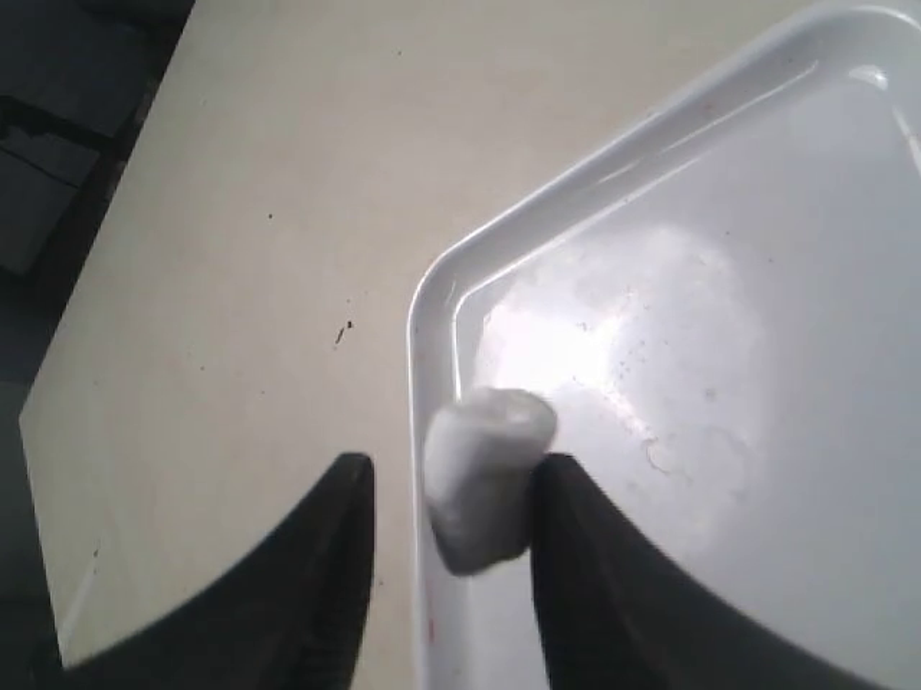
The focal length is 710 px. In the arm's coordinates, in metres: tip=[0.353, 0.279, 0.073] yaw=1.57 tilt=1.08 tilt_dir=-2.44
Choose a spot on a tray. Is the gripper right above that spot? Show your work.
Tray: at (705, 291)
Going straight down, the gripper lands at: (714, 535)
Gap right in the image ≈ 0.005 m
Gap up in the image ≈ 0.063 m
Image right, in the arm's axes = (cos(yaw), sin(yaw)) = (cos(1.57), sin(1.57)) = (0.001, 1.000)
Image up, in the arm's axes = (-sin(yaw), cos(yaw)) = (-1.000, 0.001)
Move = gap right × image right + gap up × image up = 0.005 × (0.001, 1.000) + 0.063 × (-1.000, 0.001) = (-0.063, 0.005) m
New position = tip + move = (0.353, 0.279) + (-0.063, 0.005) = (0.290, 0.284) m
Distance to move = √((-0.063)² + 0.005²) = 0.063 m
Lined up (within 0.02 m)? 0.063 ≥ 0.02, so no
